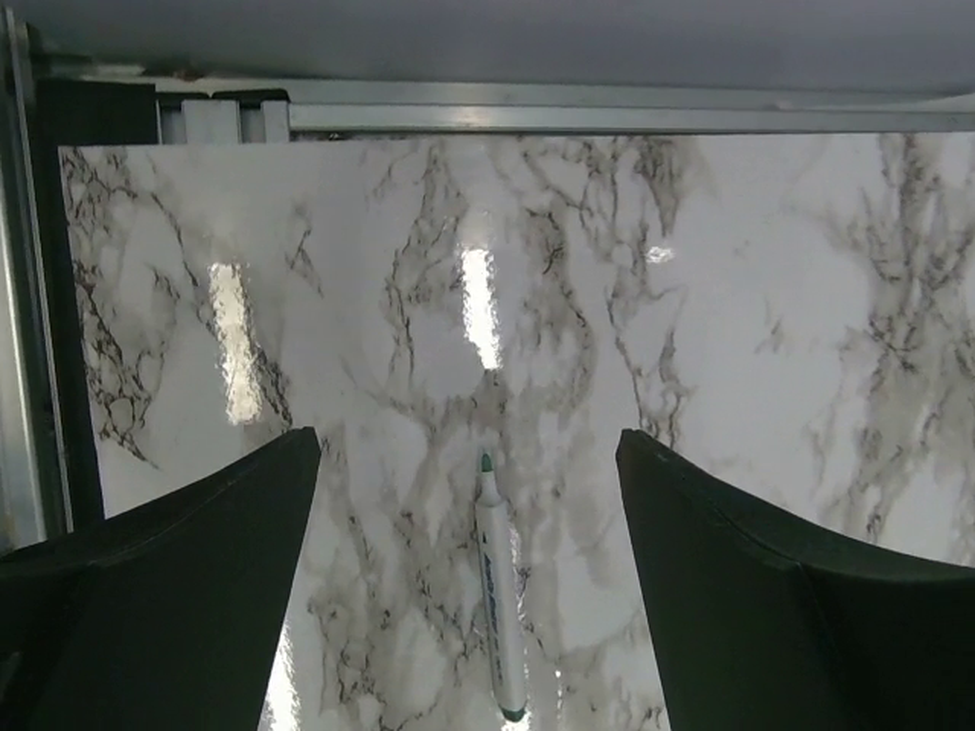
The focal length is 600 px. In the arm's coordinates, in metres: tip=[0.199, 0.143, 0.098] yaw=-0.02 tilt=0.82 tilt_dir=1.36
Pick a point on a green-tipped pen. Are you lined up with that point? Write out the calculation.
Green-tipped pen: at (494, 611)
Going straight down, the gripper lands at: (432, 403)
Error right in the picture ≈ 0.025 m
Error up in the picture ≈ -0.087 m
Picture right, in the arm's axes = (cos(yaw), sin(yaw)) = (cos(-0.02), sin(-0.02)) = (1.000, -0.020)
Picture up, in the arm's axes = (-sin(yaw), cos(yaw)) = (0.020, 1.000)
Move = error right × picture right + error up × picture up = 0.025 × (1.000, -0.020) + (-0.087) × (0.020, 1.000) = (0.023, -0.087) m
New position = tip + move = (0.199, 0.143) + (0.023, -0.087) = (0.222, 0.056) m
Distance to move = √(0.023² + (-0.087)²) = 0.090 m
Lined up (within 0.02 m)? 0.090 ≥ 0.02, so no
